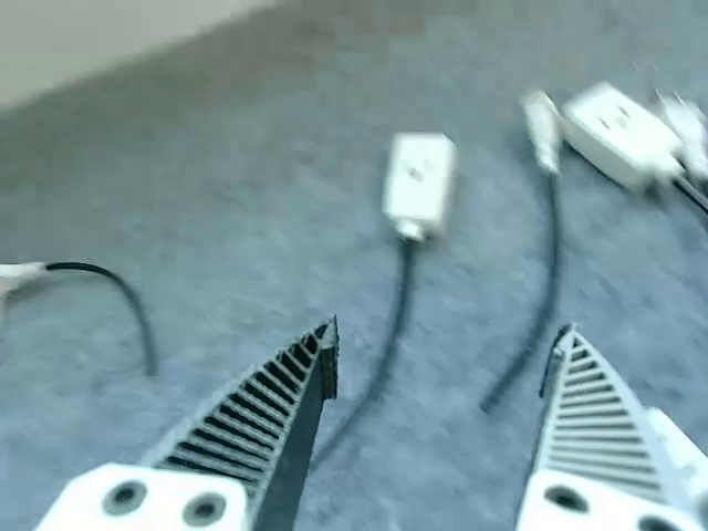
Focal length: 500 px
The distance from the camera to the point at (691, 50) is 287 mm.
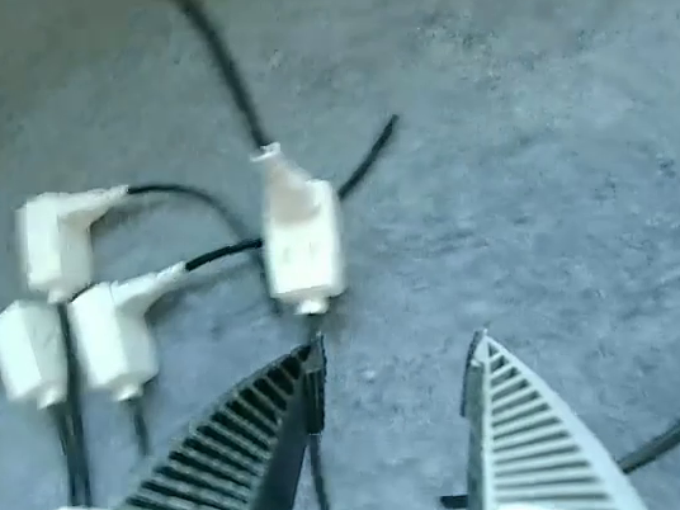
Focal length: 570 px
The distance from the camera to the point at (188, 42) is 331 mm.
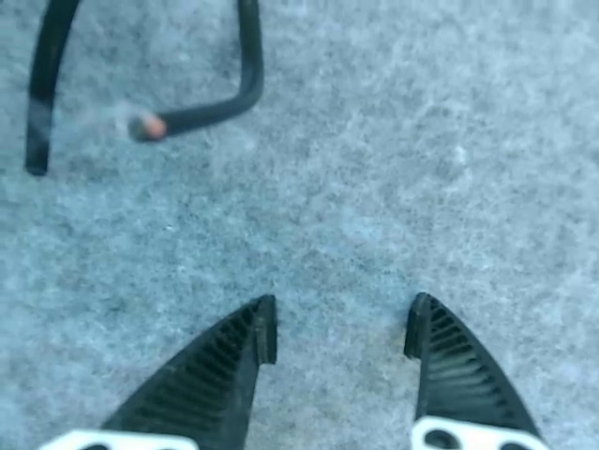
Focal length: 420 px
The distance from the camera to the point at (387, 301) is 125 mm.
